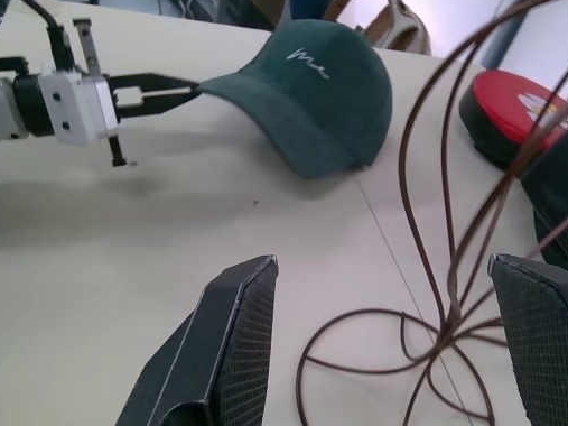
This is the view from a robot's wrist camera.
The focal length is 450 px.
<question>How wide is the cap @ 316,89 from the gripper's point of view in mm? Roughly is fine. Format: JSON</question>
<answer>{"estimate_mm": 171}</answer>
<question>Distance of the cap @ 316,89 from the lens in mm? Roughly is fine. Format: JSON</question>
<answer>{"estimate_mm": 465}</answer>
